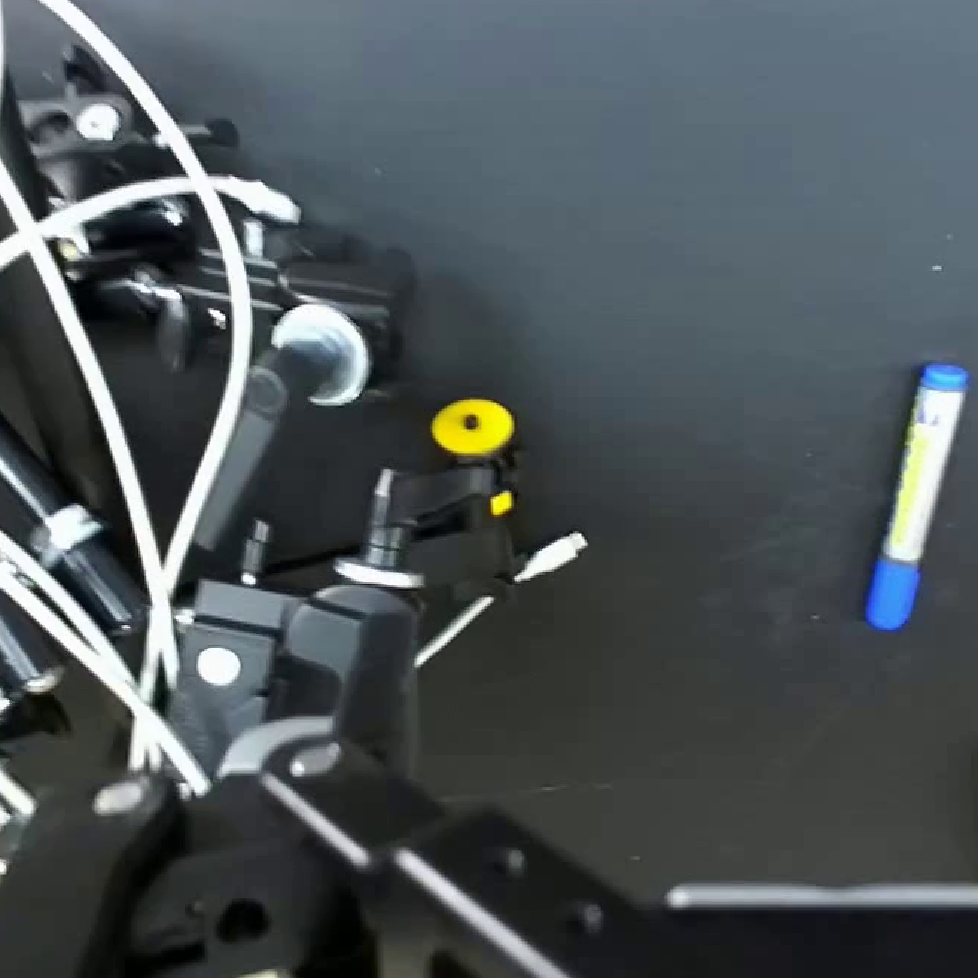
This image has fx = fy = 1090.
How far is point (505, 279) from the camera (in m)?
0.476
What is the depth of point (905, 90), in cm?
43.0
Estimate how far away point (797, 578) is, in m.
0.532
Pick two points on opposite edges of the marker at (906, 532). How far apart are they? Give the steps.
Actual size ≈ 13.1 cm
Edges: (883, 629), (948, 363)
Size in the image = sqrt((948 - 883)^2 + (629 - 363)^2) = 274 px
